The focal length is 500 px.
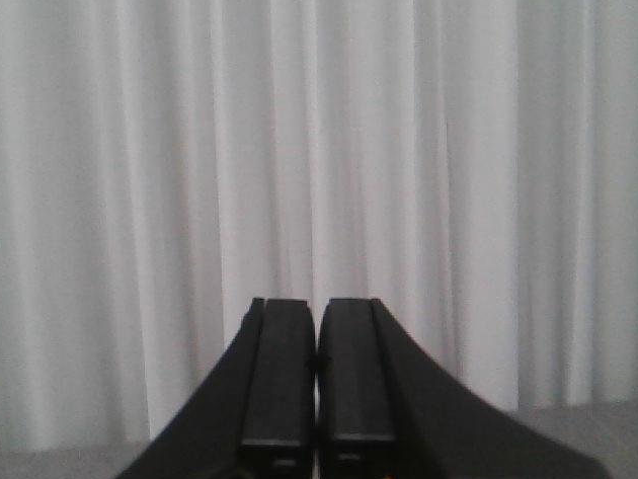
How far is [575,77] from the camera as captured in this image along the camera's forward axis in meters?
0.724

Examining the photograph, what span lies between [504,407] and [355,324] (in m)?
0.776

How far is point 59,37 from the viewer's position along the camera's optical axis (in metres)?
0.663

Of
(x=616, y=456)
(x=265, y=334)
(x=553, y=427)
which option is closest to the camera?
(x=265, y=334)

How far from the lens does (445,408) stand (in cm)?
7.5

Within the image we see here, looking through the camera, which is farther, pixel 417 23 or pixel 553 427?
pixel 553 427

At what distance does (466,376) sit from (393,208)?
0.970ft

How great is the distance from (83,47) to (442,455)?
2.462 ft

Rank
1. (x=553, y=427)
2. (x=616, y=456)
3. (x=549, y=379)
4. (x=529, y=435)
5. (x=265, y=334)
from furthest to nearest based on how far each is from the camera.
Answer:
1. (x=549, y=379)
2. (x=553, y=427)
3. (x=616, y=456)
4. (x=265, y=334)
5. (x=529, y=435)

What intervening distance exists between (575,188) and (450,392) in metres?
0.762

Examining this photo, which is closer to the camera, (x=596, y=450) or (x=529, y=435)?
(x=529, y=435)

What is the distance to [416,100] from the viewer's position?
2.275 feet

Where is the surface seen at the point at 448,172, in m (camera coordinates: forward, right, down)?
(0.725, 0.189, -0.098)

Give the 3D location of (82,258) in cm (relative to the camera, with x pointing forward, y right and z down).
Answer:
(71.9, -33.9, 2.7)

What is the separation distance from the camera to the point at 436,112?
27.89 inches

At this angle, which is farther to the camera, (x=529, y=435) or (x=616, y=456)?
(x=616, y=456)

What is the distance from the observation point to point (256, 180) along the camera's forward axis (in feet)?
2.294

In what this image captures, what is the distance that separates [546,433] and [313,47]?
2.073 ft

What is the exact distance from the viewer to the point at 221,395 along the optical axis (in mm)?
82

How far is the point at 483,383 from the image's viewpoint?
31.03 inches

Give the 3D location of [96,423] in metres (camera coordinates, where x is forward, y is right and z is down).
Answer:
(0.778, -0.339, 0.281)

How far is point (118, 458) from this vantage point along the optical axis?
2.338ft

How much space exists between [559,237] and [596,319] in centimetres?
14.5
